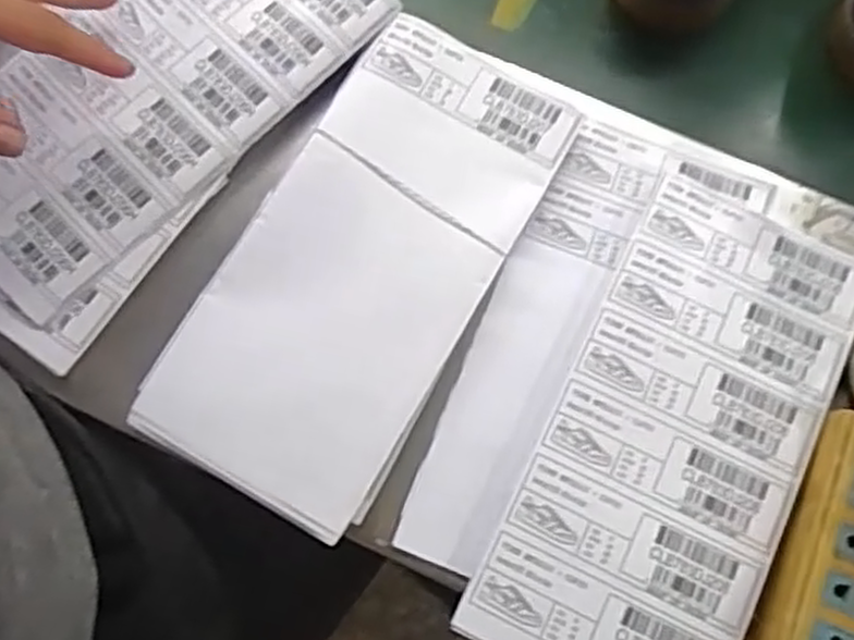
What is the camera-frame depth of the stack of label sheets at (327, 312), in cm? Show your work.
Opposite edges: (487, 59), (233, 486)
Actual size across the view ≈ 24.9 cm
Size in the image = √((487 − 233)² + (486 − 59)²) = 497 px
Focal length ≈ 820 px
Depth = focal length × actual size / size in the image = 820 × 24.9 / 497 = 41.1 cm
